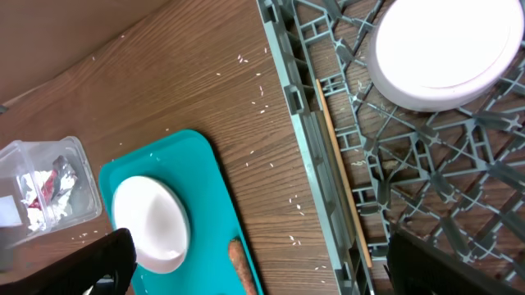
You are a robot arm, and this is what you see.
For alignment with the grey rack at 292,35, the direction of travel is right.
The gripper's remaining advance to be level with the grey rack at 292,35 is twenty-six centimetres.
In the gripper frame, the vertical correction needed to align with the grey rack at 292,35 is six centimetres up.
